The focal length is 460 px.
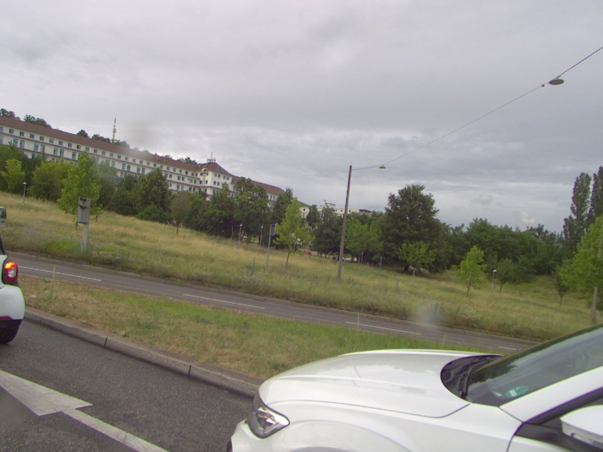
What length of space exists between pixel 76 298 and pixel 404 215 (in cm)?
7086

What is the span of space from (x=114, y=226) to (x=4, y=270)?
191 ft

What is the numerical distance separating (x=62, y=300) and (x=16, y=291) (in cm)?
429

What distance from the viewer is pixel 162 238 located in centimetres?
5421

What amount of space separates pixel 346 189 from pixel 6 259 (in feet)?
128

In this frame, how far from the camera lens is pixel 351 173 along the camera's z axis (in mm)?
43562

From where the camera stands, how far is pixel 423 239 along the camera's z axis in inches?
3031

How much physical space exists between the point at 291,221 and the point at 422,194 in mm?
38178

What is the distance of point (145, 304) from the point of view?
10893mm

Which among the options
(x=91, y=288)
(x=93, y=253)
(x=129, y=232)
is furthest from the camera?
(x=129, y=232)

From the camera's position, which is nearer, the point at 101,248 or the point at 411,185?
the point at 101,248

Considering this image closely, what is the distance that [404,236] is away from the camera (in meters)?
75.1

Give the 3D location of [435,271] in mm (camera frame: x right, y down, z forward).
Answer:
(21826, 7153, 76269)

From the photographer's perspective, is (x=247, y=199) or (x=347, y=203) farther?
(x=247, y=199)

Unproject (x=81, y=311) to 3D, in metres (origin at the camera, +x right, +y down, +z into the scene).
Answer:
(-3.96, 1.46, 7.97)

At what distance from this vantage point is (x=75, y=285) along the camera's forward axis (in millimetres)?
12574

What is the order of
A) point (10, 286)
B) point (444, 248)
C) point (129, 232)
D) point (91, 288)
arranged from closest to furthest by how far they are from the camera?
point (10, 286) < point (91, 288) < point (129, 232) < point (444, 248)

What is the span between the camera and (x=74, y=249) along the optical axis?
67.6 ft

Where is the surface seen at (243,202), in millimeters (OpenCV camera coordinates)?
(-9946, -3852, 78999)

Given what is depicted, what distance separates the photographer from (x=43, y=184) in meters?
71.4

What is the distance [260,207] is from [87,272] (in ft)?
201

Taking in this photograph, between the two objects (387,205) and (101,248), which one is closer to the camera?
(101,248)

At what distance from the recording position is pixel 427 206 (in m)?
77.0
